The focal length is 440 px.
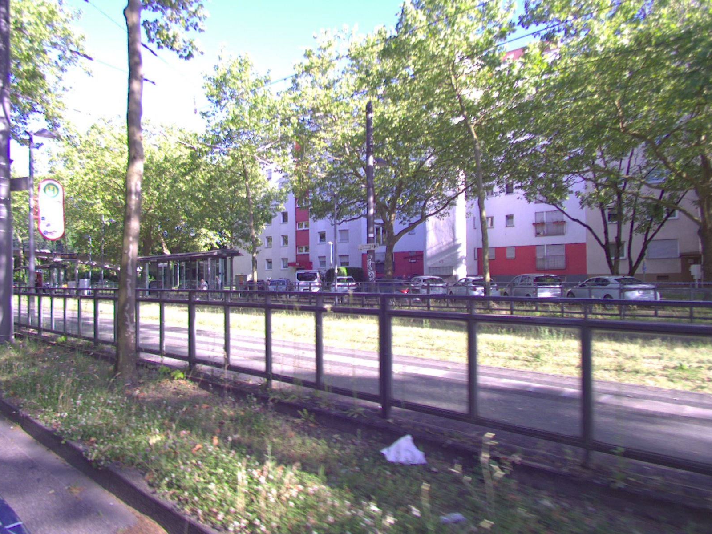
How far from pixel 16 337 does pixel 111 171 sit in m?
21.3

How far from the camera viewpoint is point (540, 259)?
3846 cm

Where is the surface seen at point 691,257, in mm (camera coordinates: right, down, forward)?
(23951, -662, 33274)

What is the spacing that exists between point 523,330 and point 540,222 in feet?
98.3

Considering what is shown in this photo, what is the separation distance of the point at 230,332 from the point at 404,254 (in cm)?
3477

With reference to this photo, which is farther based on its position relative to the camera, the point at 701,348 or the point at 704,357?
the point at 701,348

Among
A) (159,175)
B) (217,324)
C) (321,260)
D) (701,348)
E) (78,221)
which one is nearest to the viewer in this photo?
(701,348)

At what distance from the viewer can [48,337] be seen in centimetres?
839

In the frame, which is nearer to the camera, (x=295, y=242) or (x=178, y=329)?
(x=178, y=329)

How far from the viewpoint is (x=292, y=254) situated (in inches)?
2073

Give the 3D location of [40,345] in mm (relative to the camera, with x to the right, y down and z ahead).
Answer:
(-5868, 1431, 7931)

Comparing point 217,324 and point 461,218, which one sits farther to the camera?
point 461,218

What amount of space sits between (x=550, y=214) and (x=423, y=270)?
12196 mm

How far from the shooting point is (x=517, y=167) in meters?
26.2

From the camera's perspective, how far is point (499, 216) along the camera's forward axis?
40.3m

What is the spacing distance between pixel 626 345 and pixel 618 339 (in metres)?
1.09

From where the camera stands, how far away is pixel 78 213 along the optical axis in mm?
34472

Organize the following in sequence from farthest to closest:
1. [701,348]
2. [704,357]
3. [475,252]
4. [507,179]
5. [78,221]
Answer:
[475,252] > [78,221] > [507,179] > [701,348] > [704,357]

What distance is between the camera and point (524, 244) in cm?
3912

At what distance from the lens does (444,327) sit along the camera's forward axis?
12.1 meters

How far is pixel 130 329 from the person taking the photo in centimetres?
931

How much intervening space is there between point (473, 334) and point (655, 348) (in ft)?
11.2

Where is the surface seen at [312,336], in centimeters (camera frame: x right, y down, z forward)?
(-105, 162, 1053)
